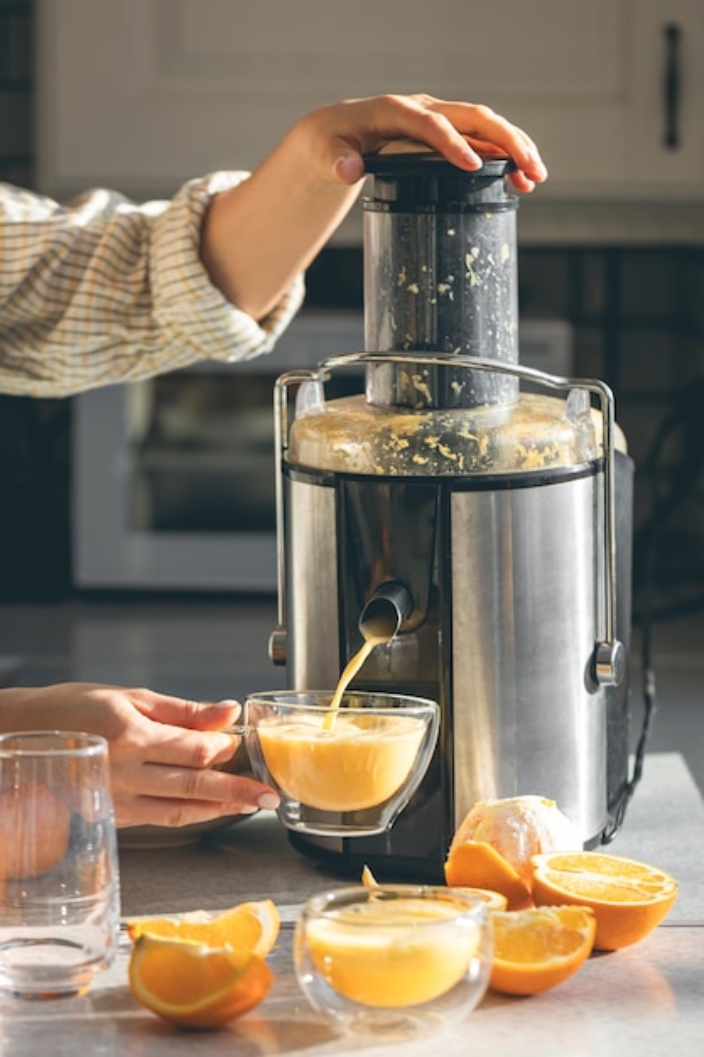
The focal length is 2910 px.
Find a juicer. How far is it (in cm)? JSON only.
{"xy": [458, 524], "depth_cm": 167.5}
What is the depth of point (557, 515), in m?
1.697
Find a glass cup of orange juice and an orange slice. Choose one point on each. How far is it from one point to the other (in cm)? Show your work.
Glass cup of orange juice: pixel (394, 958), depth ≈ 138.5 cm
Orange slice: pixel (218, 927), depth ≈ 149.5 cm
Difference across the image ≈ 8.9 cm
Depth difference = 149.5 − 138.5 = 11.0 cm
Distance = √(difference across the image² + depth difference²) = √(8.9² + 11.0²) = 14.1 cm
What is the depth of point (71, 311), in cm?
224.5
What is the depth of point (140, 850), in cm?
179.4
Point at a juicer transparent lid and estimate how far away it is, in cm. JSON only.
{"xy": [439, 431], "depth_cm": 167.9}
